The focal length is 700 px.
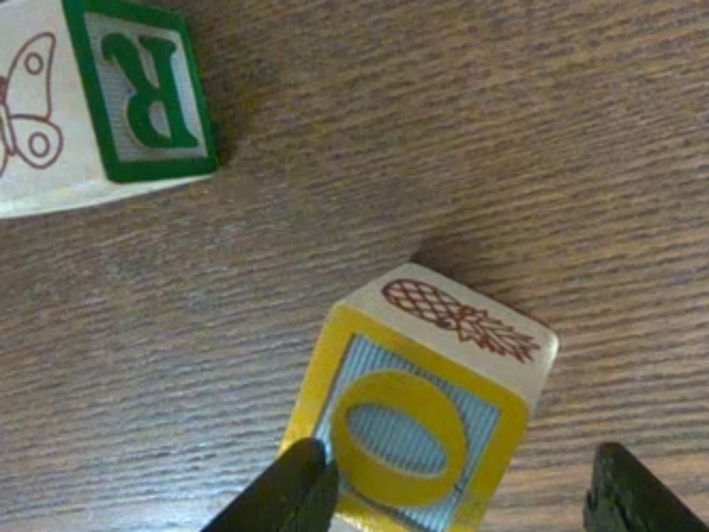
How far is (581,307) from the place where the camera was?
11.4cm

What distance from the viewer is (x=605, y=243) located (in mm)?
110

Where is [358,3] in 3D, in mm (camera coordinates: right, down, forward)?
(1, -46, 119)

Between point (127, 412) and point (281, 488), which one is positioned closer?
point (281, 488)

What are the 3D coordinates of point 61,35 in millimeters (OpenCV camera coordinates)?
(-42, -34, 106)

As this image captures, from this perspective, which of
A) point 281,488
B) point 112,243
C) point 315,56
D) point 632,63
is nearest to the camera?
point 281,488

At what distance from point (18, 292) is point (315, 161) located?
0.250 feet

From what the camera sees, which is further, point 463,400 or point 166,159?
point 166,159

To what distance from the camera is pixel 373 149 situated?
123 millimetres

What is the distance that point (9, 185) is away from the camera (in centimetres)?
11.4

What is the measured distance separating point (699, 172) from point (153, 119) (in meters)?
0.089

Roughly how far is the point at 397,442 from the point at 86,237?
0.286 feet

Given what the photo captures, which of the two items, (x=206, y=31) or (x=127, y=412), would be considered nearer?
(x=206, y=31)

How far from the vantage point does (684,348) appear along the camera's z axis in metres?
0.108

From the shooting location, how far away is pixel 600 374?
114 millimetres

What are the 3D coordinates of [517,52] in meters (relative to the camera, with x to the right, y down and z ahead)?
(0.027, -0.035, 0.110)

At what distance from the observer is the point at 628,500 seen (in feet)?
0.239

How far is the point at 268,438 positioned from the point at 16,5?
8.7 centimetres

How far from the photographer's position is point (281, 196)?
0.432 ft

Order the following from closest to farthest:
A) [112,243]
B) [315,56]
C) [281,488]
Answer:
[281,488] < [315,56] < [112,243]

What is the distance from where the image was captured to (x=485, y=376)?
0.295 ft

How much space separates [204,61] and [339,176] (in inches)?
1.35

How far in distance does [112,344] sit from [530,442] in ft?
0.287
